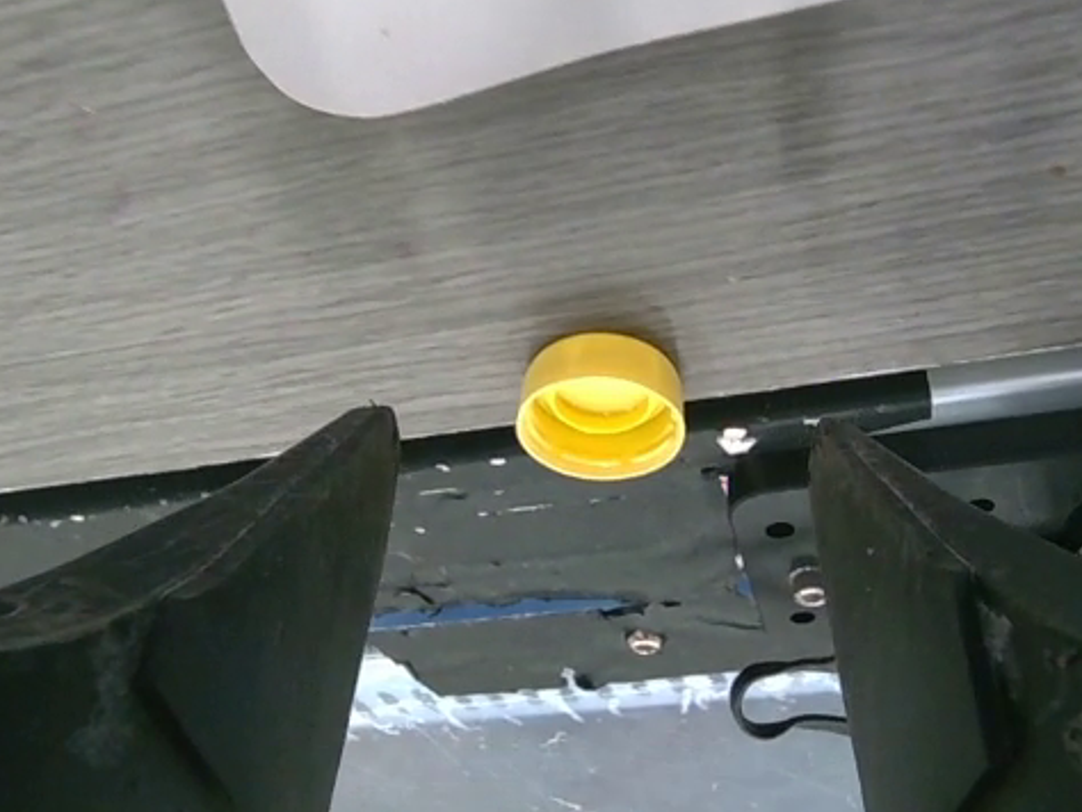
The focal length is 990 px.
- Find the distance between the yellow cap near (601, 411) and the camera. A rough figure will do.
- 19 cm
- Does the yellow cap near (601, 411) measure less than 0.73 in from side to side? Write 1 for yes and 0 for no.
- 0
